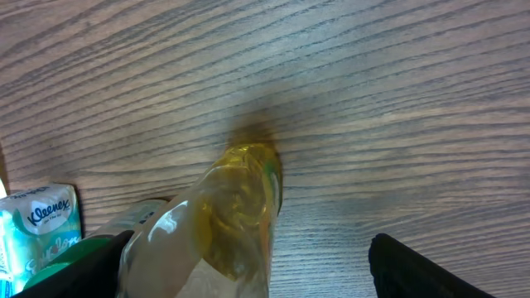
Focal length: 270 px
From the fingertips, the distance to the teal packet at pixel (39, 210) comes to 17.0 cm.
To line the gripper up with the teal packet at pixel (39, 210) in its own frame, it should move 14.9 cm to the left and 4.1 cm down.
